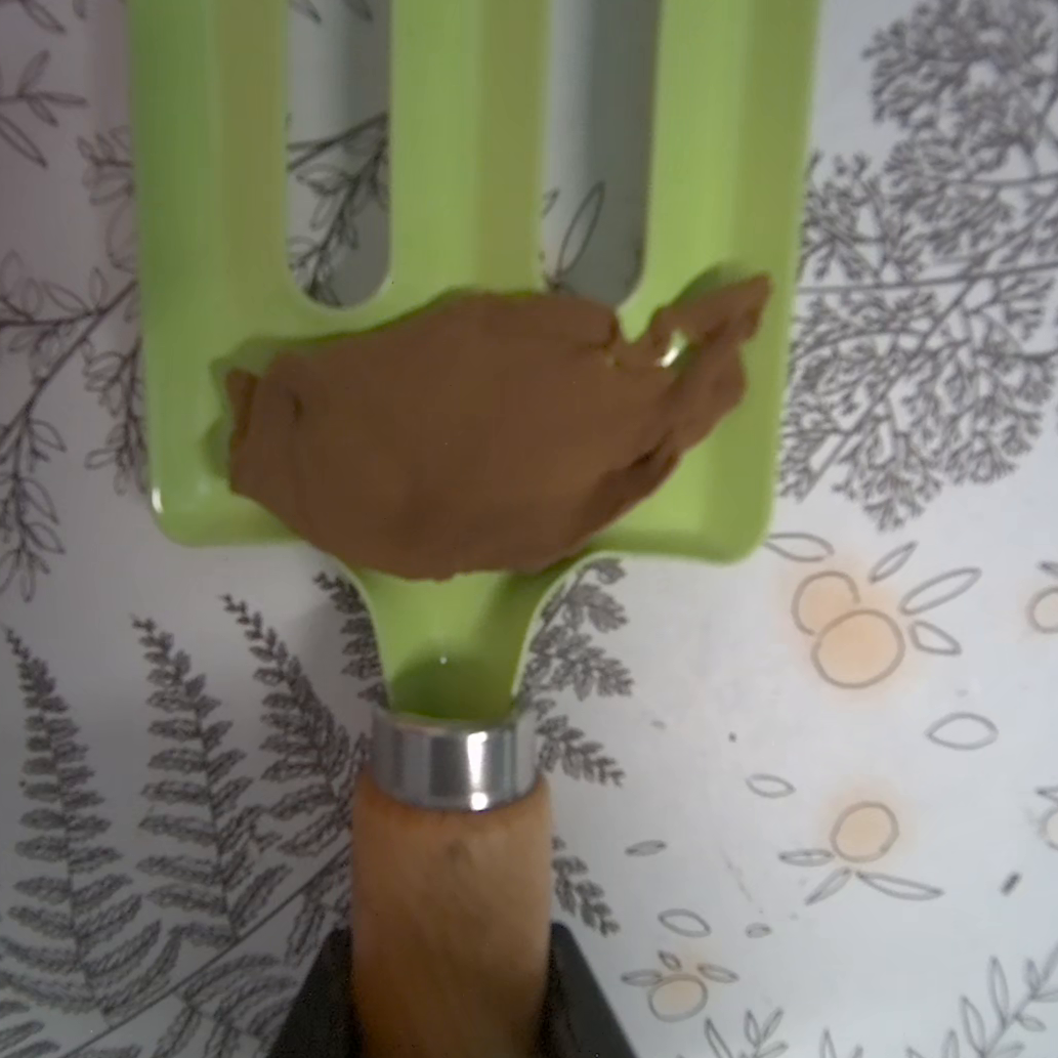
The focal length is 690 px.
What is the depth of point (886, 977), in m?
0.10
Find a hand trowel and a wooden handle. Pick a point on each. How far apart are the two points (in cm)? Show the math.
Hand trowel: pixel (430, 1037), depth ≈ 7.2 cm
Wooden handle: pixel (451, 874), depth ≈ 7.1 cm
Offset in the image plane ≈ 1.7 cm
Depth offset = 7.2 - 7.1 = 0.1 cm
Distance = √(offset in the image plane² + depth offset²) = √(1.7² + 0.1²) = 1.7 cm
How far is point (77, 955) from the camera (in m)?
0.10
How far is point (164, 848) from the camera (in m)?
0.10
